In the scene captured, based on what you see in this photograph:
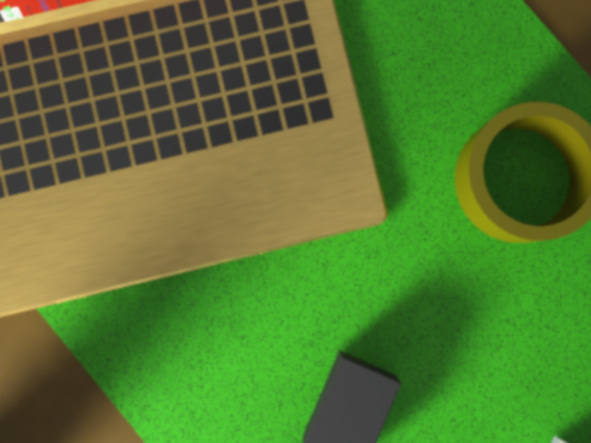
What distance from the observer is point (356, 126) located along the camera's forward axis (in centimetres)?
53.3

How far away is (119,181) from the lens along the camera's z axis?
0.53 m

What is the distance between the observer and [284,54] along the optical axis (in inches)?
21.16

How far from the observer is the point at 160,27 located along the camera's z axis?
53.9 cm

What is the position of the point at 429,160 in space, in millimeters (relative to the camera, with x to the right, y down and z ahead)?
(100, -46, 543)

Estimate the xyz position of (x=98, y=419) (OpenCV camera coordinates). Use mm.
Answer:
(-145, 145, 537)

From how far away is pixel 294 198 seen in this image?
1.741 ft

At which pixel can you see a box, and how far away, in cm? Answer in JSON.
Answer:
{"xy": [350, 412], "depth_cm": 48.9}

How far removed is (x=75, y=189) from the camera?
1.750 ft

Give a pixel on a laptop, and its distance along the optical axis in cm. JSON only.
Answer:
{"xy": [123, 72], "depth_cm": 53.7}

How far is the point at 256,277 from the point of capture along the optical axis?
1.769ft

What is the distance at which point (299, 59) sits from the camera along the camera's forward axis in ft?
1.76
